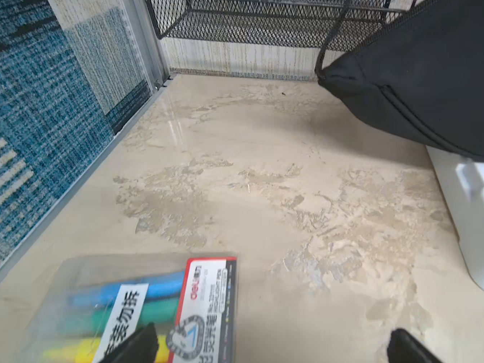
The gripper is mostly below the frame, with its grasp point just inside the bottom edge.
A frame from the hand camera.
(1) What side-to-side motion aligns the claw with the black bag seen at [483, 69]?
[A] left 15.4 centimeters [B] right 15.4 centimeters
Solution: [B] right 15.4 centimeters
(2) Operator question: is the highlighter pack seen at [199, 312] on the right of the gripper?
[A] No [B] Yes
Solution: [A] No
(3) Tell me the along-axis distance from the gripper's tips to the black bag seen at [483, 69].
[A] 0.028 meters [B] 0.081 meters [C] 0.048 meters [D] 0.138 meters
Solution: [D] 0.138 meters
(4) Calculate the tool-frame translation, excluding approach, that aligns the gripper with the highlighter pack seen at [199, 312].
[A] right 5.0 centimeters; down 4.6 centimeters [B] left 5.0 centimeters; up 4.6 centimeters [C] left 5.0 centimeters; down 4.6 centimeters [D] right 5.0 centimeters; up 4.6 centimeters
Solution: [C] left 5.0 centimeters; down 4.6 centimeters
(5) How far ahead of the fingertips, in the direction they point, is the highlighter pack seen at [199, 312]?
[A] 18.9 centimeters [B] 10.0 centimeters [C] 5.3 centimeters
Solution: [C] 5.3 centimeters
